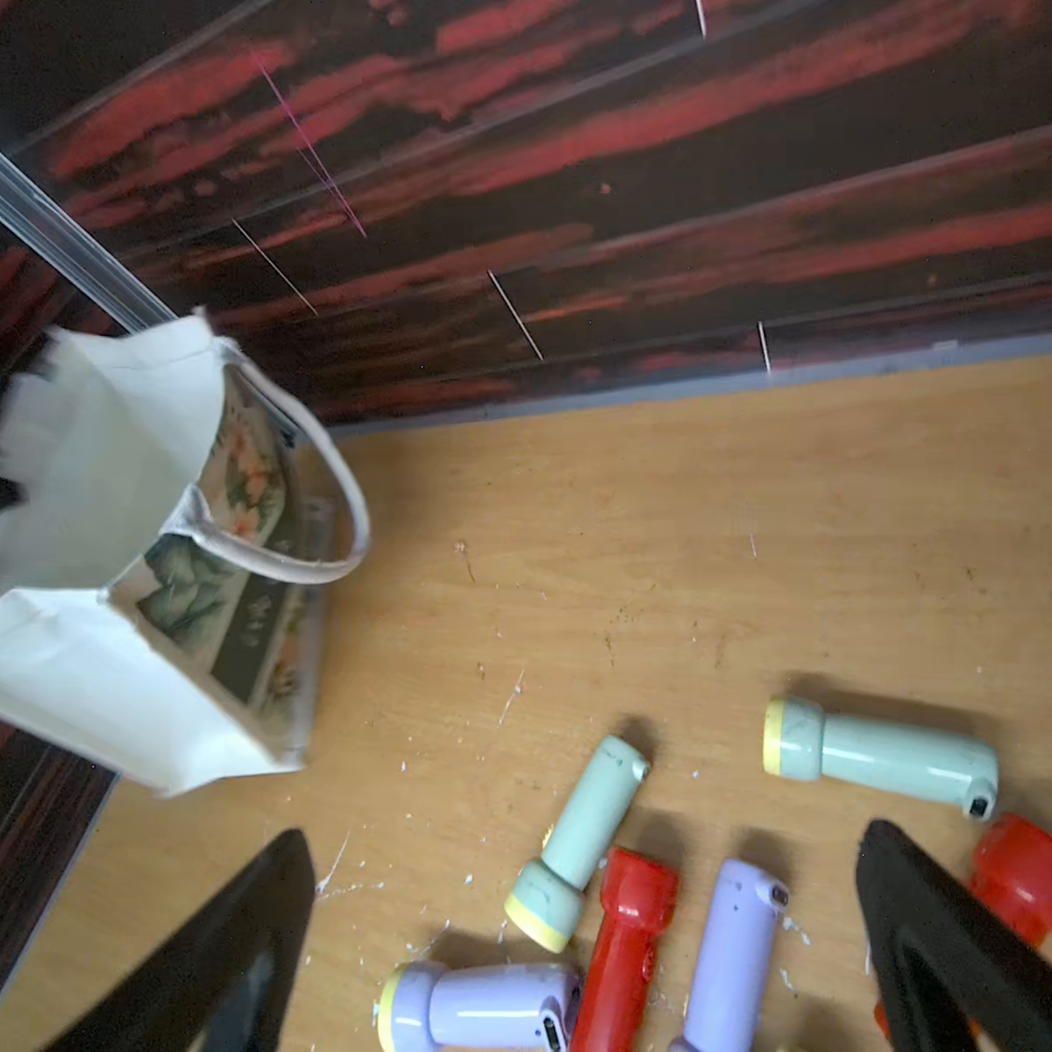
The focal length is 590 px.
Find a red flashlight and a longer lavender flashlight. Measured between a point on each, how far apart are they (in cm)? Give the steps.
Red flashlight: at (1032, 882), depth ≈ 27.5 cm
Longer lavender flashlight: at (722, 1013), depth ≈ 30.2 cm
Difference across the image ≈ 15.8 cm
Depth difference = 30.2 - 27.5 = 2.7 cm
Straight-line distance = sqrt(difference across the image^2 + depth difference^2) = sqrt(15.8^2 + 2.7^2) = 16.0 cm
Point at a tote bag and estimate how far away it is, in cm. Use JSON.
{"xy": [115, 611], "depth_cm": 33.6}
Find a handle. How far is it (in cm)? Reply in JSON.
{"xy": [190, 520], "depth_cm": 36.1}
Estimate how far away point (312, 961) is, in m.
0.438
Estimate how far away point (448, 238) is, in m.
0.525
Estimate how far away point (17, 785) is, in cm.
60.8
